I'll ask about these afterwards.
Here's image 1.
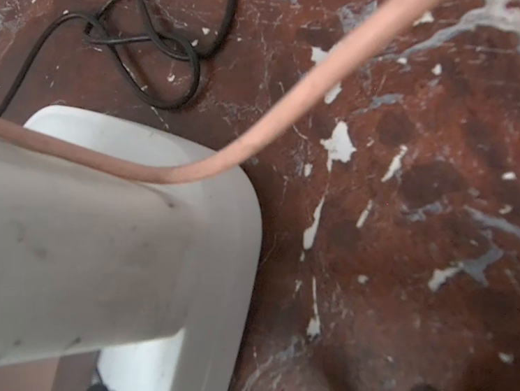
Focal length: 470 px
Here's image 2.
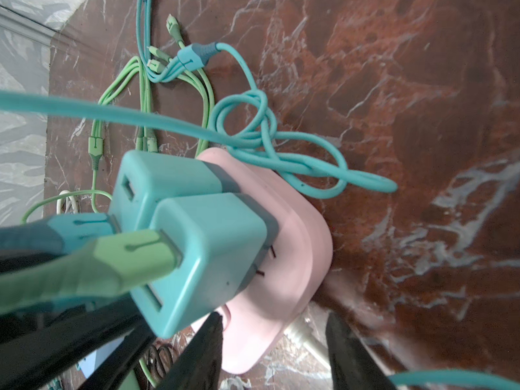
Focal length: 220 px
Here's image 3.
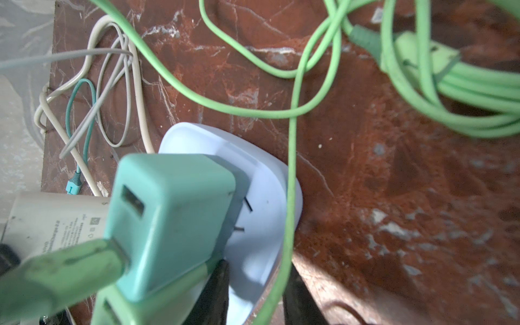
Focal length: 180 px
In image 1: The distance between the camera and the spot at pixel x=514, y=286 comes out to 107 millimeters.
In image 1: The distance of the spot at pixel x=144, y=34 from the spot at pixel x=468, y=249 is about 135 millimeters.
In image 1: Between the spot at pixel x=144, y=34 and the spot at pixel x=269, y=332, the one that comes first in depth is the spot at pixel x=269, y=332.
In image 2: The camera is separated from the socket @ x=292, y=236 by 93 millimeters.
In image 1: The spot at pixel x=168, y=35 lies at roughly 170 millimeters from the camera.
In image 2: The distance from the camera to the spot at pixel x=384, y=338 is 98 millimeters.
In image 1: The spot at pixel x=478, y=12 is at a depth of 114 millimeters.
